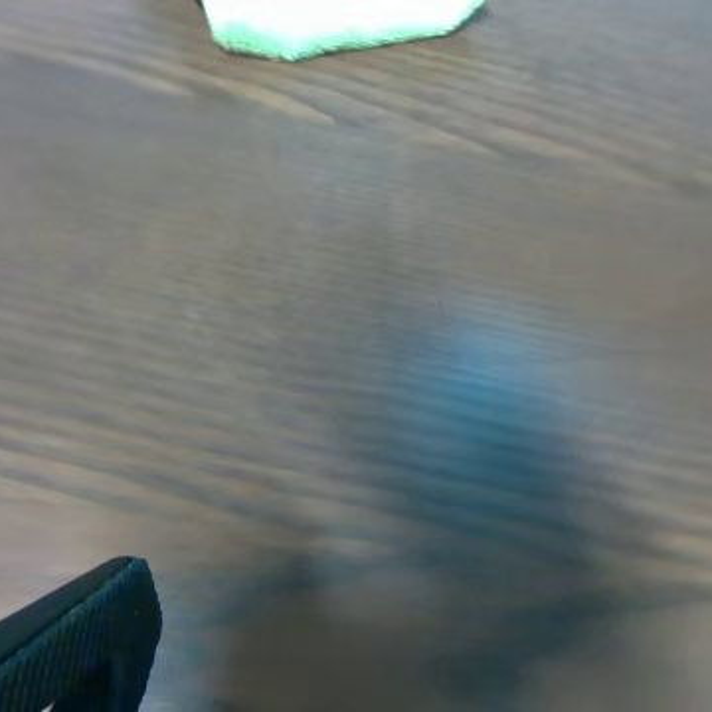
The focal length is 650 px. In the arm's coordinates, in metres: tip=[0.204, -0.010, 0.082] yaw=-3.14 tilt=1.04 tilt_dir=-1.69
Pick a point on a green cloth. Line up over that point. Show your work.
Green cloth: at (291, 30)
Going straight down, the gripper lands at: (363, 666)
Gap right in the image ≈ -0.055 m
Gap up in the image ≈ 0.260 m
Image right, in the arm's axes = (cos(yaw), sin(yaw)) = (cos(-3.14), sin(-3.14)) = (-1.000, -0.002)
Image up, in the arm's axes = (-sin(yaw), cos(yaw)) = (0.002, -1.000)
Move = gap right * image right + gap up * image up = -0.055 * (-1.000, -0.002) + 0.260 * (0.002, -1.000) = (0.056, -0.260) m
Goal = tip + move = (0.204, -0.010) + (0.056, -0.260) = (0.260, -0.270) m
Length of the move = sqrt(0.056^2 + (-0.260)^2) = 0.266 m
Lined up before moving (within 0.02 m)? 0.266 >= 0.02, so no
